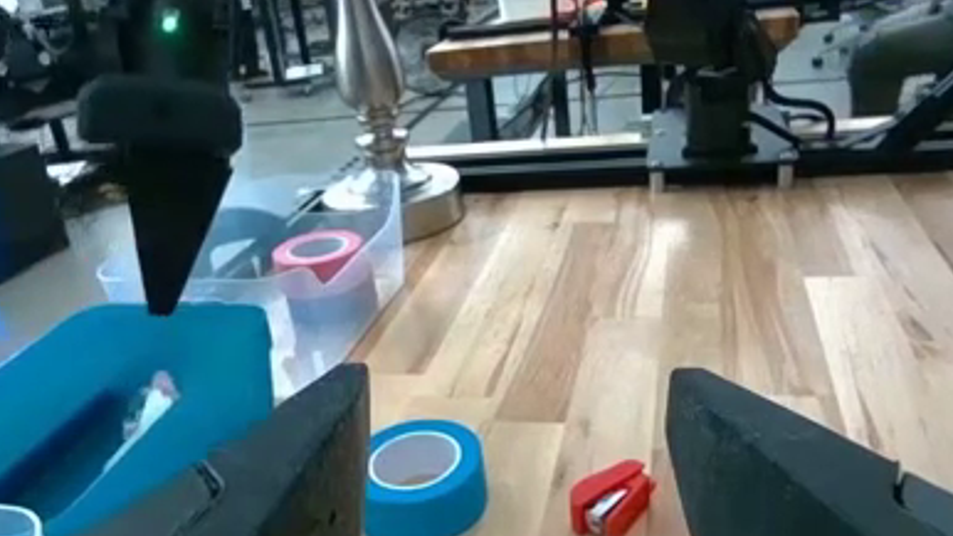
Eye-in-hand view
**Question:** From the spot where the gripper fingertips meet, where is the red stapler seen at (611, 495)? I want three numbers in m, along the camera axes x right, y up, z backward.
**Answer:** (0.060, -0.075, -0.241)

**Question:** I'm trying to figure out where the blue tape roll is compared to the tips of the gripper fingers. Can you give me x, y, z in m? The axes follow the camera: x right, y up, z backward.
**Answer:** (-0.022, -0.063, -0.270)

